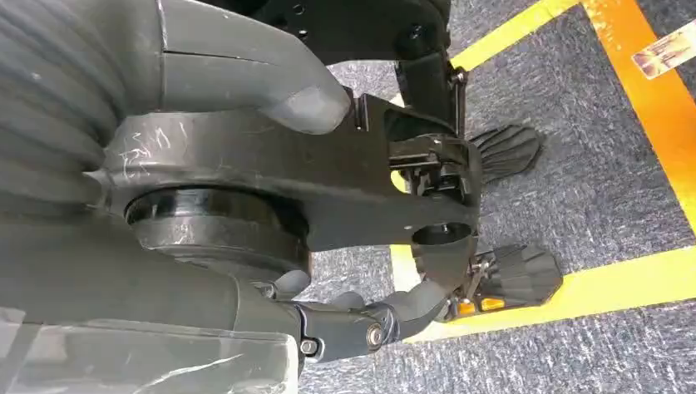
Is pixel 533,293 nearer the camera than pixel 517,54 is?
yep

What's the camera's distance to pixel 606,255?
around 52.7 cm

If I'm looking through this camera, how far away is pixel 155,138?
around 19.5 cm

